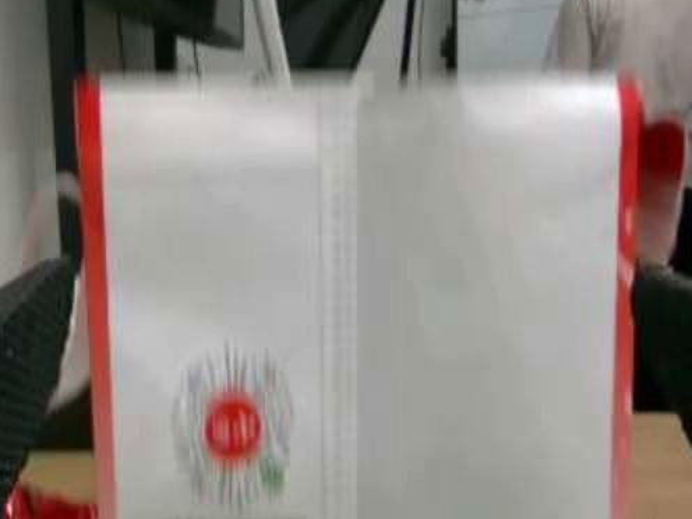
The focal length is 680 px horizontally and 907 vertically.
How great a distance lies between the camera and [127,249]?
0.236 m

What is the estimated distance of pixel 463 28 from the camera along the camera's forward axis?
8.184ft

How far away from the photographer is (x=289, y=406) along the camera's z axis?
0.812 feet

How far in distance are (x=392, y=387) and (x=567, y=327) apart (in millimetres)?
60

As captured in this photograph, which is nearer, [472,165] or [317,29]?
[472,165]

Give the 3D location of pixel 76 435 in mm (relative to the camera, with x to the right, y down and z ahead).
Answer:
(-303, 149, 744)

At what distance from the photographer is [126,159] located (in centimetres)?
23.2

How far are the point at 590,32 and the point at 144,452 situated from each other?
75.88 inches

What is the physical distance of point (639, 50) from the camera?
6.306 ft

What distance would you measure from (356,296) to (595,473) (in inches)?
3.62

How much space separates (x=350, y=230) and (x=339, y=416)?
0.167 feet

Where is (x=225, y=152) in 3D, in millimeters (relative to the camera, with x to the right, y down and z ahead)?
(-42, -28, 234)

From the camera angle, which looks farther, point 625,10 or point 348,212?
point 625,10

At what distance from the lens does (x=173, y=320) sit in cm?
24.1

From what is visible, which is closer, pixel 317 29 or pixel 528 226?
pixel 528 226

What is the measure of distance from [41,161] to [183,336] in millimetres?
880

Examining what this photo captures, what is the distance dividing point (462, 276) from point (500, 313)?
0.050 ft

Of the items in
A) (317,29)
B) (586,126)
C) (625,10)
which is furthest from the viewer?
(625,10)

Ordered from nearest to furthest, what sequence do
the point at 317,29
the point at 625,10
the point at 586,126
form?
the point at 586,126 < the point at 317,29 < the point at 625,10

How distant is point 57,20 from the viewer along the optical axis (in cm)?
91.3

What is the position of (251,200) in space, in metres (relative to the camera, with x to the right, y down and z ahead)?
(-0.033, -0.015, 0.237)

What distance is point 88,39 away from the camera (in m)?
0.957

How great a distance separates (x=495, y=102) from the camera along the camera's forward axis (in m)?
0.224
